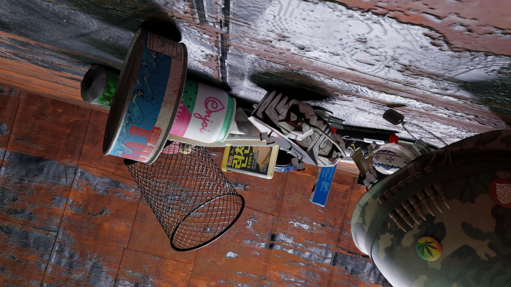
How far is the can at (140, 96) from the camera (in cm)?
36.8
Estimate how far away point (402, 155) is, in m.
0.634
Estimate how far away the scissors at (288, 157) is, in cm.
66.3
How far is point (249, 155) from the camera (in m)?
0.741
